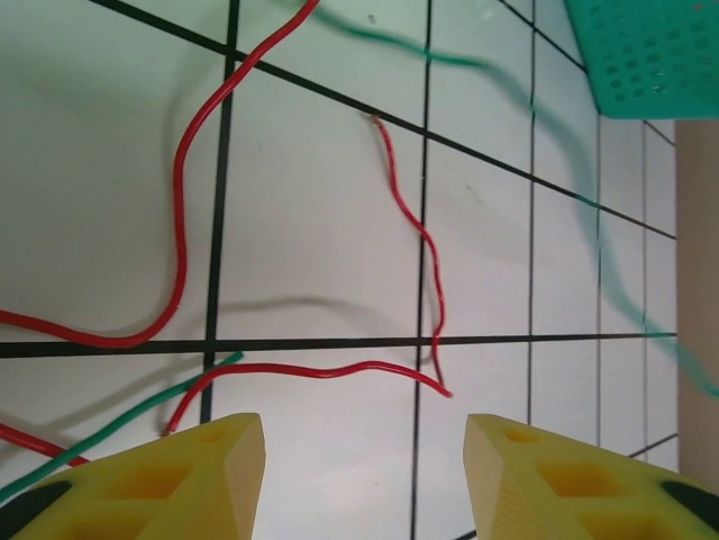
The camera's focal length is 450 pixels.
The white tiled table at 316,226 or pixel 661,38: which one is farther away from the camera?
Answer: Probably pixel 661,38.
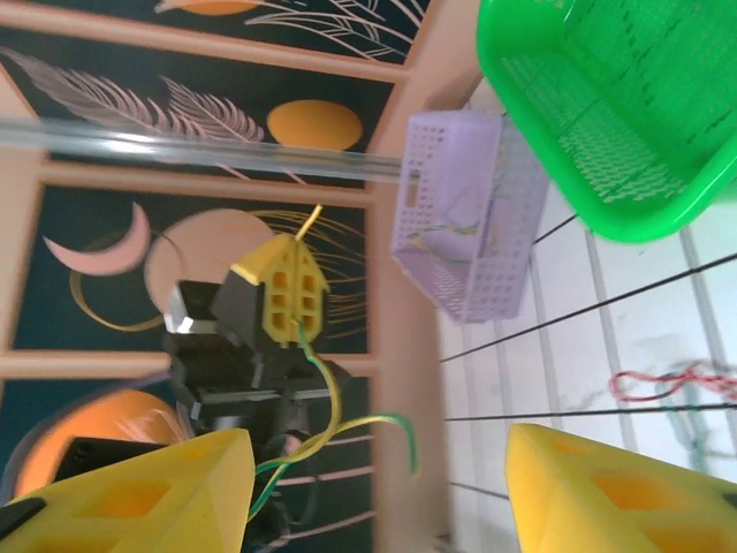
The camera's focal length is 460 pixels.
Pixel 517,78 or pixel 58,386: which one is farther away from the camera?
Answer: Probably pixel 58,386.
